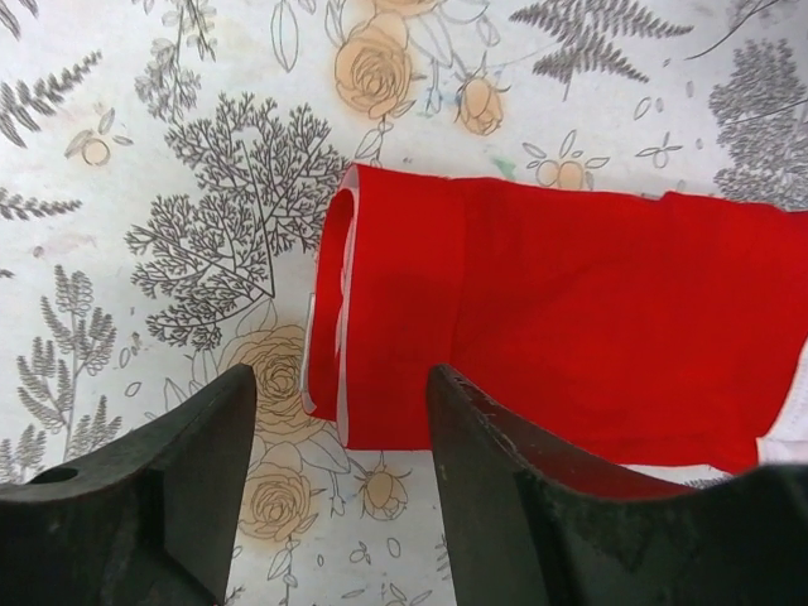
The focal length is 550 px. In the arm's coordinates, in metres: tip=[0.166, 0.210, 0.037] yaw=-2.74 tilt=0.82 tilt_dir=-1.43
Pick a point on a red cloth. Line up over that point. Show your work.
Red cloth: at (654, 321)
Spot straight below the gripper: (326, 365)
Gap right in the image ≈ 0.120 m
Gap up in the image ≈ 0.009 m
Image right, in the arm's axes = (cos(yaw), sin(yaw)) = (cos(-2.74), sin(-2.74)) = (-0.920, -0.391)
Image up, in the arm's axes = (-sin(yaw), cos(yaw)) = (0.391, -0.920)
Move = gap right × image right + gap up × image up = 0.120 × (-0.920, -0.391) + 0.009 × (0.391, -0.920) = (-0.107, -0.055) m
Goal = tip + move = (0.166, 0.210) + (-0.107, -0.055) = (0.059, 0.155) m
Distance to move = √((-0.107)² + (-0.055)²) = 0.120 m
Already lined up (within 0.02 m)? 0.120 ≥ 0.02, so no
